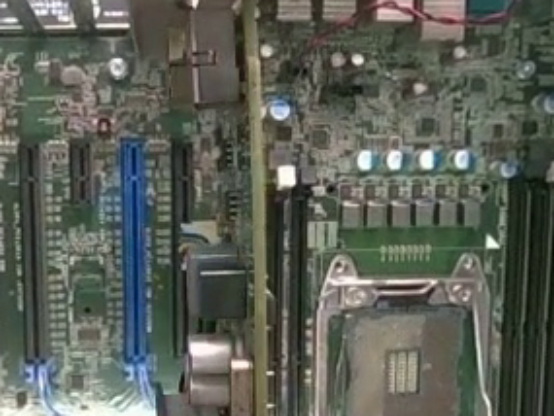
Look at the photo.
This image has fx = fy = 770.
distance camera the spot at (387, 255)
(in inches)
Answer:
Approximately 13.2 in
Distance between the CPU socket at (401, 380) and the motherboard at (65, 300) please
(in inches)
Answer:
Approximately 5.8 in
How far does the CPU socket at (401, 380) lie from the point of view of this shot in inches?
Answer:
Approximately 13.4 in
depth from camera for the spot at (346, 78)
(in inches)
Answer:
Approximately 12.8 in
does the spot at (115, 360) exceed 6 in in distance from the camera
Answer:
Yes
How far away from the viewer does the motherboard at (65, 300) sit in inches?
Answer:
Approximately 12.1 in
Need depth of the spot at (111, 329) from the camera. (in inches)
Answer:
Approximately 12.3 in
